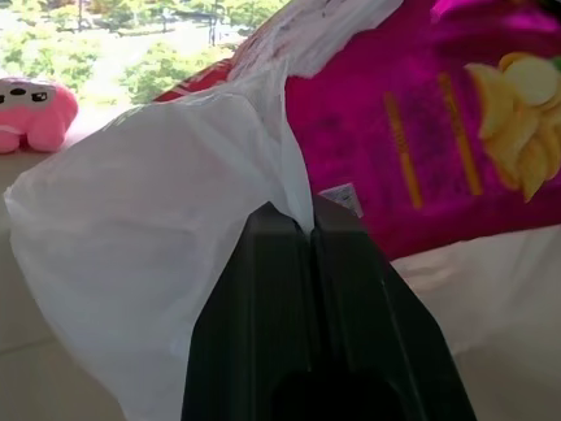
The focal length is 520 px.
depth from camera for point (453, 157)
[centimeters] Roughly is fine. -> About 14 centimeters from the camera.
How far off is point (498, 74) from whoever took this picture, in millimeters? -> Somewhere near 149 millimeters.
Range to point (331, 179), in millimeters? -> Around 136 millimeters.
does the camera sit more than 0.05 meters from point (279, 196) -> yes
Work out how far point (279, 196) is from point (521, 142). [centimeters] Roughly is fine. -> roughly 8 centimeters
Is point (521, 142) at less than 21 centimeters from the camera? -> yes
